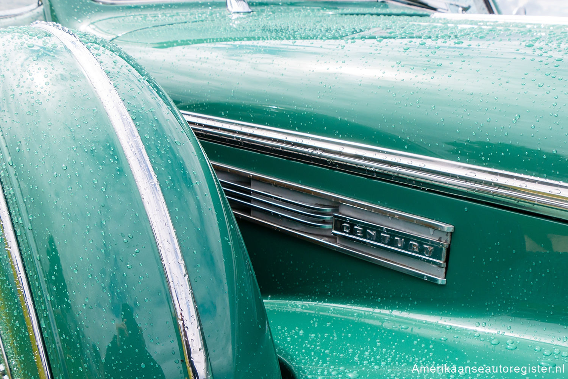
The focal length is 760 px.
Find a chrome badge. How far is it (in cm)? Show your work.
Pixel: (390, 240)
Edge pixels: (334, 224), (445, 255)
Size in pixels = √((445 − 334)² + (255 − 224)²) = 115 px
Actual size ≈ 15.3 cm
Distance = focal length × actual size ÷ size in pixels = 760 × 15.3 ÷ 115 = 101.1 cm
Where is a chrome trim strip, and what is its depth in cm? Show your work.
Pixel: (340, 198)
Edge pixels: (211, 162), (453, 229)
Size in pixels = √((453 − 211)² + (229 − 162)²) = 251 px
Actual size ≈ 33.4 cm
Distance = focal length × actual size ÷ size in pixels = 760 × 33.4 ÷ 251 = 101.1 cm
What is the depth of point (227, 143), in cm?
112.0
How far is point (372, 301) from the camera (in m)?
1.053
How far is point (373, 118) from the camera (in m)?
0.981
